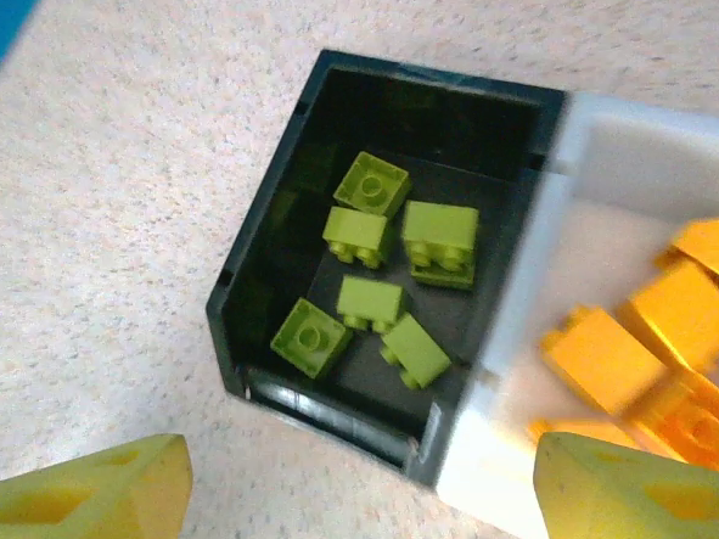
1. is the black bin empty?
no, it has green bricks in it
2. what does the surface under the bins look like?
it's a pale surface covered in small speckles.
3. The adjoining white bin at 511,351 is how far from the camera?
Roughly 0.179 m.
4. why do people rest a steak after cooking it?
resting helps the meat hold on to its juices when it's cut.
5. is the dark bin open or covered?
it's open at the top with no lid on it.
